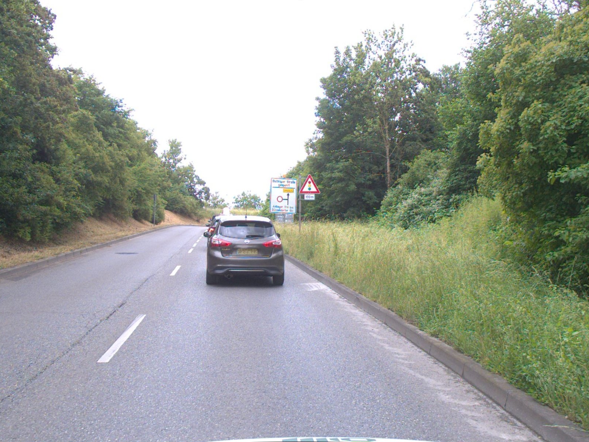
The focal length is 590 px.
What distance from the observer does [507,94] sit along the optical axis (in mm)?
8523

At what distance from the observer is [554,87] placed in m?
8.26

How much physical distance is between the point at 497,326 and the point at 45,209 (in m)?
17.7

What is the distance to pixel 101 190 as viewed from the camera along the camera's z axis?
29900 millimetres

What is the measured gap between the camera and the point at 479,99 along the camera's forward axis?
24.4 m

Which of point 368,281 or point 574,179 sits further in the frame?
point 368,281

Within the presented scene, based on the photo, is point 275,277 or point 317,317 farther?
point 275,277

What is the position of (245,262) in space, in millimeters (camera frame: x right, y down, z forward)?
(-1057, 847, 12830)

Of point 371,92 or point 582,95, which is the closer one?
point 582,95

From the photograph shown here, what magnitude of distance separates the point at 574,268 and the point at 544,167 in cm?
140

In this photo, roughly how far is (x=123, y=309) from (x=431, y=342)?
5315 mm

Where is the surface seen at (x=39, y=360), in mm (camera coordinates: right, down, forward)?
(-2709, 1410, 6354)

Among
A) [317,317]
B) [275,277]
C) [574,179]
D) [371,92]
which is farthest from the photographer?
[371,92]

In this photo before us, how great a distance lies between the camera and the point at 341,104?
44981 mm

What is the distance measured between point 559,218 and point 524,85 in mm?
2020

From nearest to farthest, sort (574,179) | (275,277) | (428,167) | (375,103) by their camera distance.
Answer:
(574,179) < (275,277) < (428,167) < (375,103)

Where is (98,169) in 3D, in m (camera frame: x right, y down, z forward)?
(-9.01, -2.23, 27.34)

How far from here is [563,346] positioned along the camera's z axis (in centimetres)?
499

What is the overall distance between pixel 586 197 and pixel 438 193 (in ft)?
65.8

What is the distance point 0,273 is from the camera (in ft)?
43.4

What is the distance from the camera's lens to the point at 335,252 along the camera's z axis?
1455 centimetres

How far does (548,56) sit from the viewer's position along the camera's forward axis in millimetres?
7872

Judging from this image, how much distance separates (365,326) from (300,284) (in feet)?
17.2
